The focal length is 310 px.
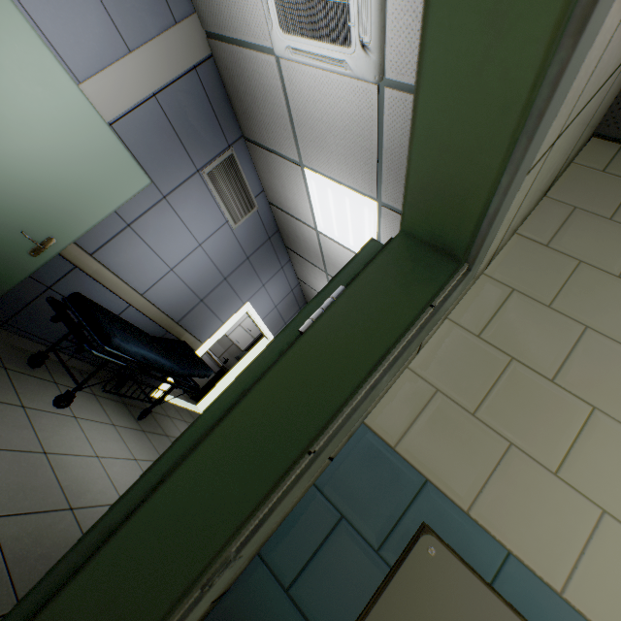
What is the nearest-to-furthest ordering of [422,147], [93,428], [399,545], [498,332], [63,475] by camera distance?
[422,147]
[399,545]
[498,332]
[63,475]
[93,428]

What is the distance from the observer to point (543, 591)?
2.59 ft

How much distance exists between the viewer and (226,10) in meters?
2.44

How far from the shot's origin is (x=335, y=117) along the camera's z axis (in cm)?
247

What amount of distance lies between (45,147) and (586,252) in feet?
11.3

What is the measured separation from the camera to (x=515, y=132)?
1.73 ft

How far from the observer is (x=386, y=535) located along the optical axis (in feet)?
2.95

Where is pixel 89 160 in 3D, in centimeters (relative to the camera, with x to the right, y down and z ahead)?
(-185, -125, 260)

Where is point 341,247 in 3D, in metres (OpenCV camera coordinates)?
(0.40, -0.81, 4.02)

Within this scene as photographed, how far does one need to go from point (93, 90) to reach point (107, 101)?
11 centimetres

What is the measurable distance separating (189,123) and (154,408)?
3867 millimetres

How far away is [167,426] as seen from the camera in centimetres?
450

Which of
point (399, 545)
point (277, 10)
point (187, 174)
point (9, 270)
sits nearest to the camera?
point (399, 545)

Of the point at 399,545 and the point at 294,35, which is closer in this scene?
the point at 399,545

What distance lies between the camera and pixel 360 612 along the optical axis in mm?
832

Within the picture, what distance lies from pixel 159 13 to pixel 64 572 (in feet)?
11.9

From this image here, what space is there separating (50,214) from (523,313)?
11.1 ft

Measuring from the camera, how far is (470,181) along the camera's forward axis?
25.7 inches

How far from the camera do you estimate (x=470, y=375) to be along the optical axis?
41.8 inches

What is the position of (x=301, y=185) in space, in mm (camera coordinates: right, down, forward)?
(-107, -1441, 3588)

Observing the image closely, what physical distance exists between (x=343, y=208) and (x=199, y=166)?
172 cm

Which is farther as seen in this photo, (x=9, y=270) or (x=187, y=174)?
(x=187, y=174)

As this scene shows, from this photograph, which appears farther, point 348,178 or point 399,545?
point 348,178
